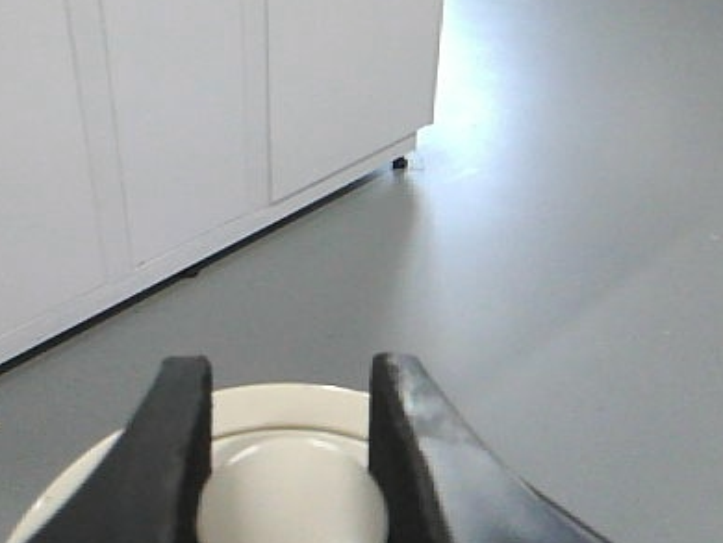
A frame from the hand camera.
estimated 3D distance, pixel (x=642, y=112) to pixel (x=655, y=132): 0.12m
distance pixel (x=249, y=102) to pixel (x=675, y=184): 1.04m
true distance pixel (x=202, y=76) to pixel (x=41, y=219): 0.37m
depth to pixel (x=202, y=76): 1.58m
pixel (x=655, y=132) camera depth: 2.36m
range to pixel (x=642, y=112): 2.45m
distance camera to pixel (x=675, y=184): 2.16m
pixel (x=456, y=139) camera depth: 2.31m
